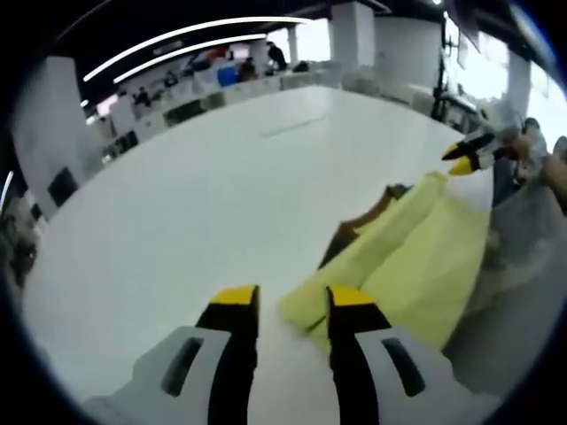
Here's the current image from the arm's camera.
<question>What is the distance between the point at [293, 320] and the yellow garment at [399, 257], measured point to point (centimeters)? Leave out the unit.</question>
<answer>14.5</answer>
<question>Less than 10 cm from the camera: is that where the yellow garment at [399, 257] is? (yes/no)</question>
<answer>No.</answer>
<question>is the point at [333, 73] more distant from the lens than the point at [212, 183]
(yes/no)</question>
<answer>Yes.</answer>
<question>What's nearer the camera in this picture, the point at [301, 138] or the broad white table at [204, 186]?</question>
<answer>broad white table at [204, 186]</answer>
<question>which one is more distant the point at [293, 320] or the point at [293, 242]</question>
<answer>point at [293, 242]</answer>
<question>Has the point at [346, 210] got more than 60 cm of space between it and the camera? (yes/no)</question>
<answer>No.</answer>
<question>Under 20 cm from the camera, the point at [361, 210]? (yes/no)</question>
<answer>No.</answer>
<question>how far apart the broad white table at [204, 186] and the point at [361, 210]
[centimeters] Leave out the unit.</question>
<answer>29.6</answer>
